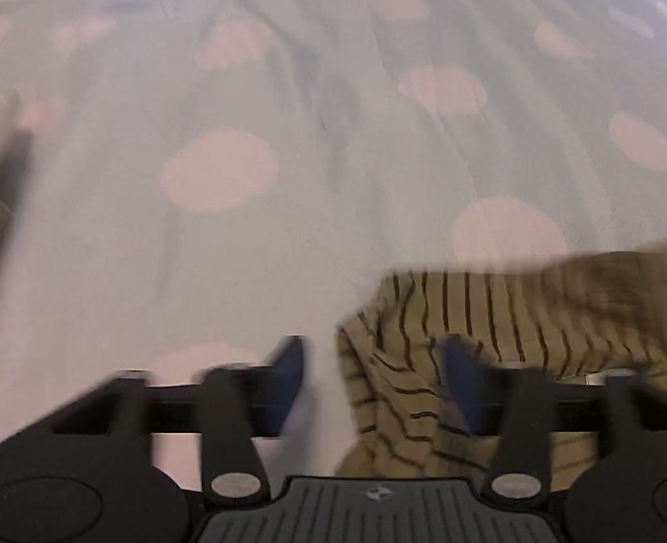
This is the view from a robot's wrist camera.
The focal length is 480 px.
Operator: which of the point at 233,268 and the point at 39,88 does the camera see from farther away
Robot: The point at 39,88
Operator: Can you tell me whether the point at 386,528 or the point at 22,345 is closer to the camera?
Robot: The point at 386,528
Operator: What is the direct line distance between the point at 386,528 and the point at 39,88 in cm?
Robot: 39.8 cm
Operator: In this picture, how far from the camera is the point at 236,312 in cm?
Robot: 22.1 cm
Operator: Quick one: the point at 3,31 nearer the lens than the point at 37,389? Reply YES or NO.
Robot: NO
Operator: What's the 3D distance the point at 37,389 to the point at 22,345 in cm?
Robot: 2.6 cm
Operator: I want to know how far the point at 3,31 is from the point at 233,268. [cm]
Robot: 41.9 cm
